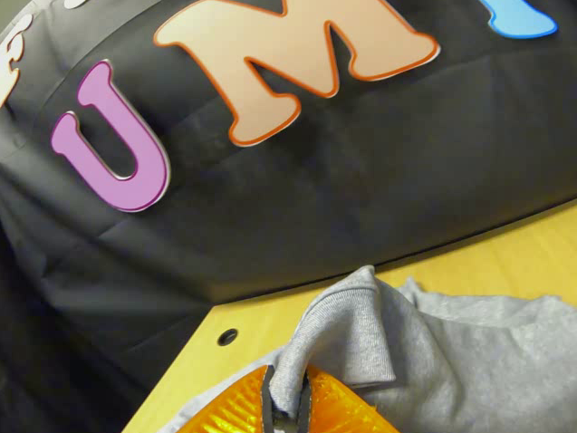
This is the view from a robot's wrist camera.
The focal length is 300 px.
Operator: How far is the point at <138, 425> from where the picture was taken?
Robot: The point at <138, 425> sits about 35.0 cm away.
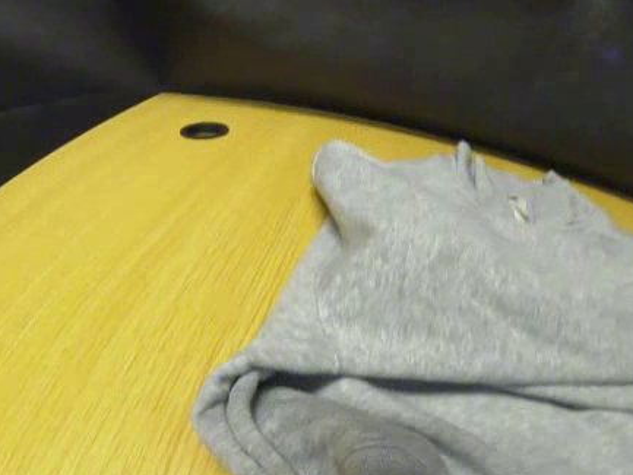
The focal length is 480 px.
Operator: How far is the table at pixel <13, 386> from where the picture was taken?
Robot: The table at pixel <13, 386> sits about 20.4 cm away.
